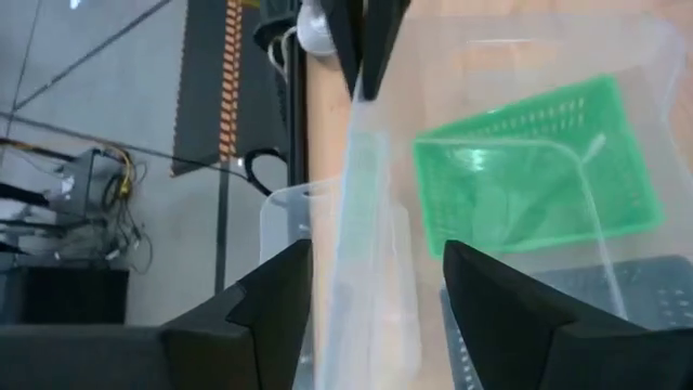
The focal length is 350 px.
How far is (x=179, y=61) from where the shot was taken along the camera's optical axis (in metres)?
2.25

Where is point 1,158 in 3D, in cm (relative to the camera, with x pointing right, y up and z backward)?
(-305.9, 35.0, -305.8)

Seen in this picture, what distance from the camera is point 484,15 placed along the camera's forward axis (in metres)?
0.36

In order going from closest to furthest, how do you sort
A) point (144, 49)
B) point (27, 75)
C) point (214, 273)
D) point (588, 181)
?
point (588, 181) → point (214, 273) → point (144, 49) → point (27, 75)

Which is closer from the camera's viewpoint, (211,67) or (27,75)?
(211,67)

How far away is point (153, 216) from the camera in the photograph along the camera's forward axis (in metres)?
2.04

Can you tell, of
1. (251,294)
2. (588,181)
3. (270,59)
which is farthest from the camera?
(270,59)

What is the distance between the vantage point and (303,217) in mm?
404

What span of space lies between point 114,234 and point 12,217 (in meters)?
0.88

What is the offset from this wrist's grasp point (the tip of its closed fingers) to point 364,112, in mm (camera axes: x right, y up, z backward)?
(-3, 59, -51)

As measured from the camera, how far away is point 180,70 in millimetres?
2224

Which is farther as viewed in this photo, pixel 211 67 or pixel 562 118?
pixel 211 67

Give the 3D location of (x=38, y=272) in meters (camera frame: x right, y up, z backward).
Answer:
(-1.518, -0.361, -1.694)

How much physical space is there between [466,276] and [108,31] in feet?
12.41

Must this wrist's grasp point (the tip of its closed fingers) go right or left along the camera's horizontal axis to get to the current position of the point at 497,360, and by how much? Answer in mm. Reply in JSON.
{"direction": "right", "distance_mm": 22}

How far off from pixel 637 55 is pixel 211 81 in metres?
2.08

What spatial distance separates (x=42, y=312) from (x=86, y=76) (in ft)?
7.15

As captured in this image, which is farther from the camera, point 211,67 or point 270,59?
point 211,67

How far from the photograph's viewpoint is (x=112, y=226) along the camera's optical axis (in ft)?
7.40

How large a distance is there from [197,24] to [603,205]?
8.338ft

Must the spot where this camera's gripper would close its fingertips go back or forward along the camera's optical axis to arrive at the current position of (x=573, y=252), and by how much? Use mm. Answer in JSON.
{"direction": "forward", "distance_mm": 139}

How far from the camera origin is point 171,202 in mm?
1972

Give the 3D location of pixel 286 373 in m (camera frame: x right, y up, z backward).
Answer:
(-0.014, -0.038, -0.076)

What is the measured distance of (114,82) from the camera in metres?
2.66

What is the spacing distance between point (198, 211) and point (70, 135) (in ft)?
5.25

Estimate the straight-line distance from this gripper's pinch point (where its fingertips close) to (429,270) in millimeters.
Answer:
241

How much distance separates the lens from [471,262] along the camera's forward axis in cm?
8.7
